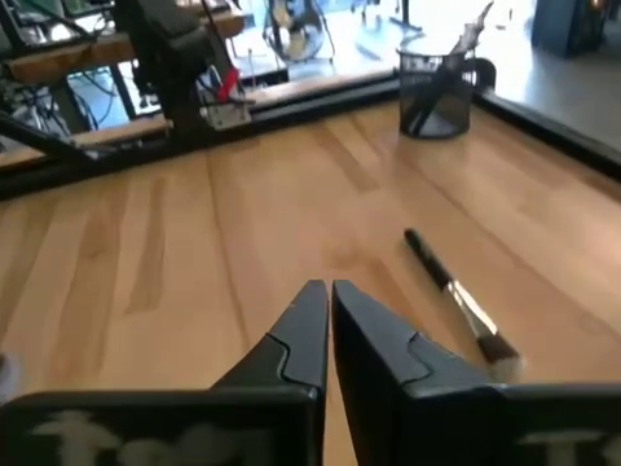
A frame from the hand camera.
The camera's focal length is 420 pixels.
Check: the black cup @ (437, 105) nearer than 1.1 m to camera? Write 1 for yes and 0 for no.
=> 1
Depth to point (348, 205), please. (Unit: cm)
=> Around 41.0 cm.
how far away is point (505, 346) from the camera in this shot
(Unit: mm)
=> 255 mm or so.
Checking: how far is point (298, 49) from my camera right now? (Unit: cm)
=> About 344.9 cm.
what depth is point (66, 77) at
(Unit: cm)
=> 141.0 cm or so.
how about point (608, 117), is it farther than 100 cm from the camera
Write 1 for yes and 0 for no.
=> 1
